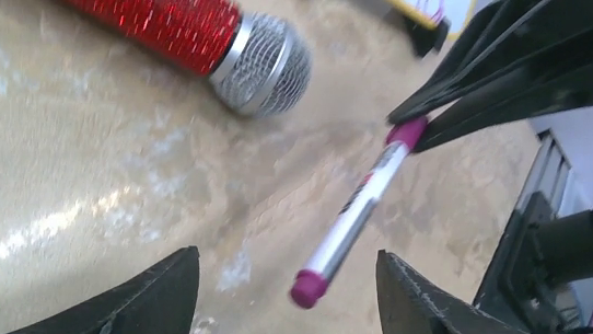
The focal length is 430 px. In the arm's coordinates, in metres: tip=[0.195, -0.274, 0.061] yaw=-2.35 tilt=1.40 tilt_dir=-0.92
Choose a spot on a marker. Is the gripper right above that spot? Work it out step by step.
Marker: pixel (314, 278)
Spot straight below the gripper: (286, 264)
Gap right in the image ≈ -0.004 m
Gap up in the image ≈ -0.011 m
Image right, in the arm's axes = (cos(yaw), sin(yaw)) = (cos(-2.35), sin(-2.35)) = (-0.703, -0.711)
Image up, in the arm's axes = (-sin(yaw), cos(yaw)) = (0.711, -0.703)
Move = gap right × image right + gap up × image up = -0.004 × (-0.703, -0.711) + (-0.011) × (0.711, -0.703) = (-0.005, 0.011) m
Goal = tip + move = (0.195, -0.274) + (-0.005, 0.011) = (0.190, -0.263) m
Length of the move = √((-0.005)² + 0.011²) = 0.012 m
Lined up (within 0.02 m)? 0.012 < 0.02, so yes
